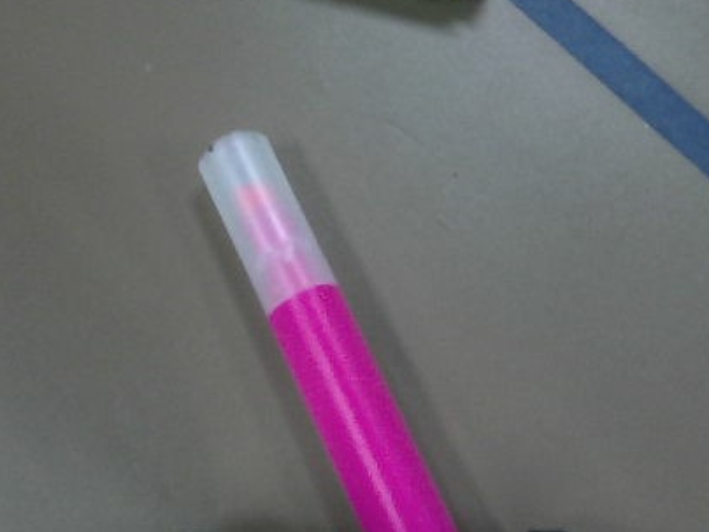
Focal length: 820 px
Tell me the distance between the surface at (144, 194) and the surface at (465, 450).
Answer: about 8.4 cm
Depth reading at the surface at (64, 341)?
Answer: about 16.2 cm
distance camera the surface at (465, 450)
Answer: about 15.9 cm
